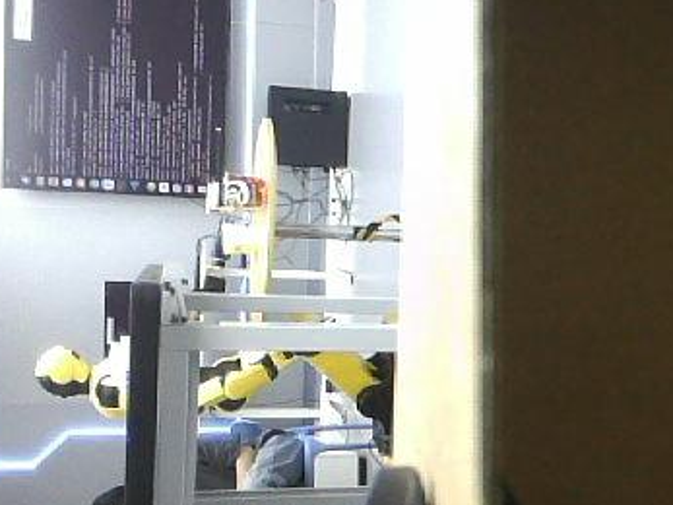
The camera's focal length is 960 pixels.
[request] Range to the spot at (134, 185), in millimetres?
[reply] 3922 mm
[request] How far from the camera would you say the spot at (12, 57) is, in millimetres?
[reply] 3854 mm
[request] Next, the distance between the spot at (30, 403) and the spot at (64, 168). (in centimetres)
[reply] 96.0 cm
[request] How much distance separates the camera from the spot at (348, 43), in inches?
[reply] 156.7 in
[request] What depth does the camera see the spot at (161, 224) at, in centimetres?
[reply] 398.1 cm
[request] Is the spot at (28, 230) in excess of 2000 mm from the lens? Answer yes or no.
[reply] Yes
